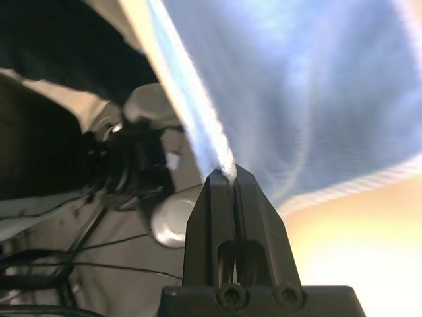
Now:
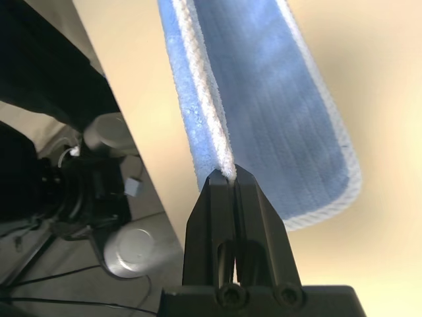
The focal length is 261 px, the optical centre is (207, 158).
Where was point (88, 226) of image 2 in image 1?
[135, 198]
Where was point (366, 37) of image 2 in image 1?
out of view
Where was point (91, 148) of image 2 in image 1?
[131, 121]
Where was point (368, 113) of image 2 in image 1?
out of view
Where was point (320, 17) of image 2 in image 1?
out of view
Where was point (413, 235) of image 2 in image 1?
out of view
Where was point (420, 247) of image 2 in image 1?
out of view
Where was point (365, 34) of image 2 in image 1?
out of view
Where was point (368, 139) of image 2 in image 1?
out of view
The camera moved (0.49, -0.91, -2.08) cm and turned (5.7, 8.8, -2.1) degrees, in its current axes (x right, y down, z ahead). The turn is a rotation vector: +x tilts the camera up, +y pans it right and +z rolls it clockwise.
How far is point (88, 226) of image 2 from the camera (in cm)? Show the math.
In image 1: (135, 198)
Lens distortion: small
Corrected for the turn = (135, 198) rotated by (-5.7, -8.8, 2.1) degrees = (85, 225)
Disparity in x = 85 - 88 = -3 px, too small to triangulate
Depth ≈ 39.9 cm
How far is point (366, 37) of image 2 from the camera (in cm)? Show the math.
In image 1: out of view, so can't triangulate
Depth ≈ 19.0 cm
